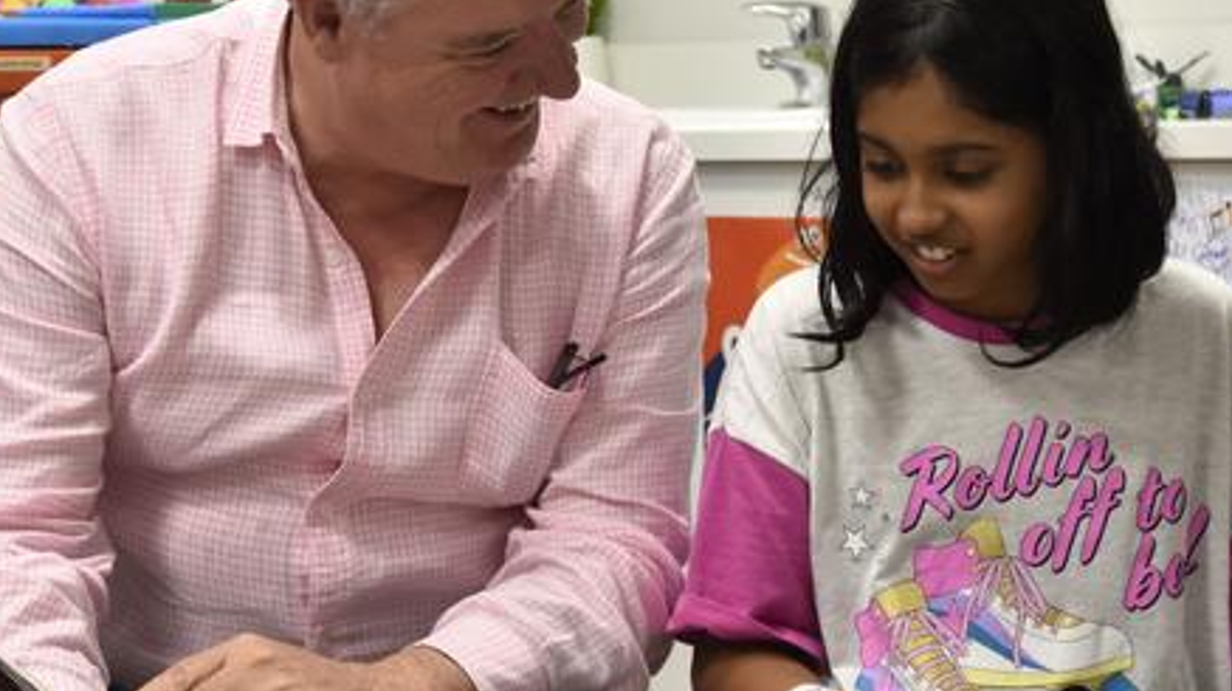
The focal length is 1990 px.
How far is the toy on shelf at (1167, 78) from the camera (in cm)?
207.0
